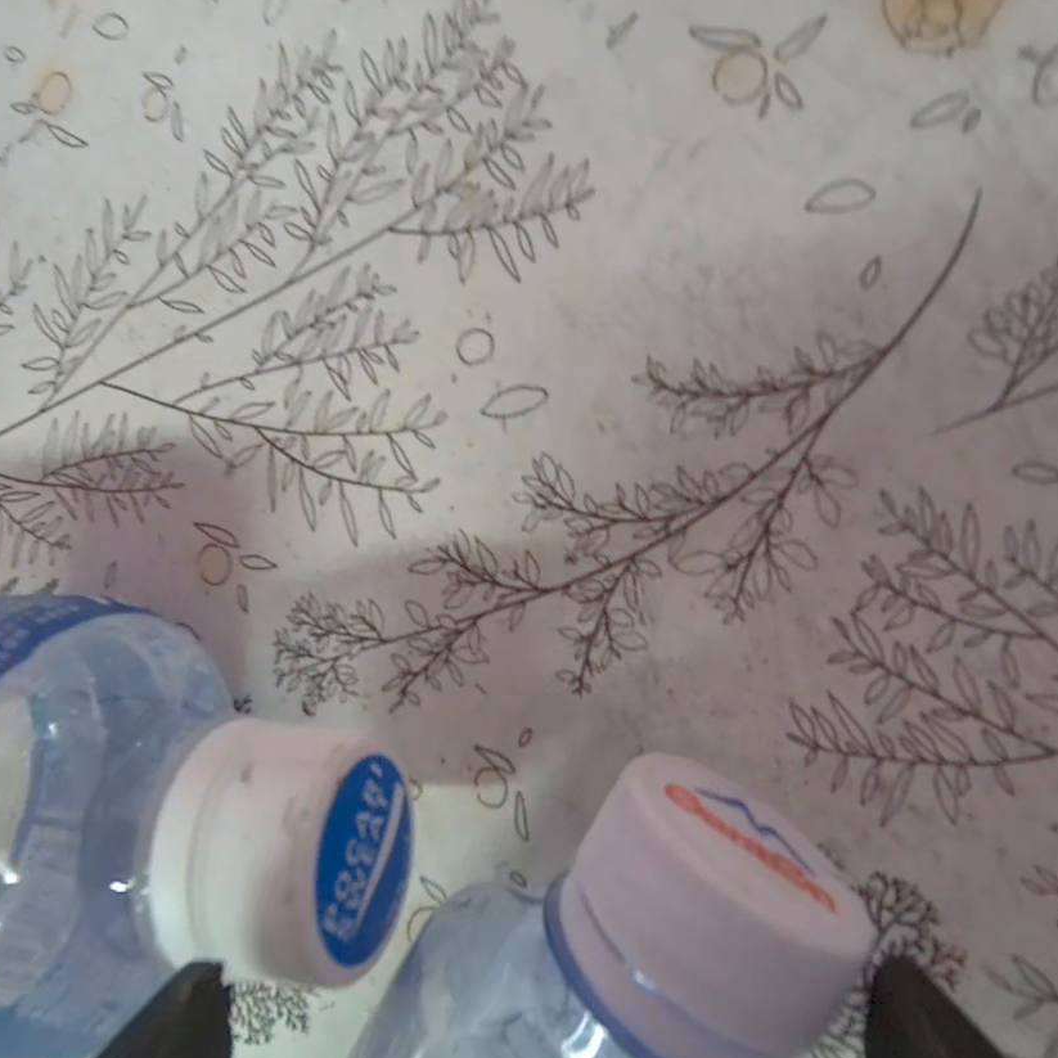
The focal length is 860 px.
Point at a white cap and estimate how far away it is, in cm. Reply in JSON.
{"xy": [275, 870], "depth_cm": 10.2}
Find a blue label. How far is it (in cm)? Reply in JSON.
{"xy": [361, 865], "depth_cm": 11.2}
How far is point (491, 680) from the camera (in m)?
0.14
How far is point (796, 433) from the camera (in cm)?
12.6
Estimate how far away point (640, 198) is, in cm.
13.5
